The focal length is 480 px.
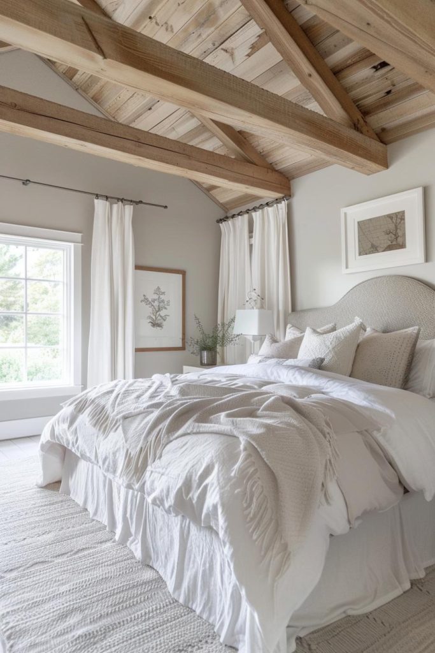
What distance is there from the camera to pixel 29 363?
14.7 feet

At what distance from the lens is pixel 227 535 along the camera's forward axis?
147 cm

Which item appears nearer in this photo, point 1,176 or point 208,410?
point 208,410

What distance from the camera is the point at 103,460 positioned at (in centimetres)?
223

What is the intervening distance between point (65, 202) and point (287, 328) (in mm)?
2452

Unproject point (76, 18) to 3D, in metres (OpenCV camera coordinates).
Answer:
(-0.66, -1.43, 2.21)

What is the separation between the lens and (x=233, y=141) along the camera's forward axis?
4.48m

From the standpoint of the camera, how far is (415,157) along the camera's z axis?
3602 millimetres

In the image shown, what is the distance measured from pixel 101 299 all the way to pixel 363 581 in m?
3.53

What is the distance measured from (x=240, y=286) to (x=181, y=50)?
2315 mm

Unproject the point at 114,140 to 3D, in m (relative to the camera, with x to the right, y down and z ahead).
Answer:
(-0.80, -1.43, 3.67)

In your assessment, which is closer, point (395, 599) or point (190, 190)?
point (395, 599)

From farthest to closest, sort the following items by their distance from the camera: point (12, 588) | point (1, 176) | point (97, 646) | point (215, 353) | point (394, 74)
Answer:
1. point (215, 353)
2. point (1, 176)
3. point (394, 74)
4. point (12, 588)
5. point (97, 646)

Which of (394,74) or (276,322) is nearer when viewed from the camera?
(394,74)

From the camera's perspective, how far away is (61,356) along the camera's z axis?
466 centimetres

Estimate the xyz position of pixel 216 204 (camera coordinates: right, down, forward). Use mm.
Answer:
(-15, -1444, 5629)

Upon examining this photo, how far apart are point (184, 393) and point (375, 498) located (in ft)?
3.22

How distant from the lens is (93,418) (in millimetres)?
2461

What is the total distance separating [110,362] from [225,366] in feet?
4.98

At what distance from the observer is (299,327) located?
432cm

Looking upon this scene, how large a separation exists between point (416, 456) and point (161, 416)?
1091 mm

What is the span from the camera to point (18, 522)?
8.35 ft

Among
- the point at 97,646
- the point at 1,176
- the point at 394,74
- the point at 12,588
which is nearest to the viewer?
the point at 97,646
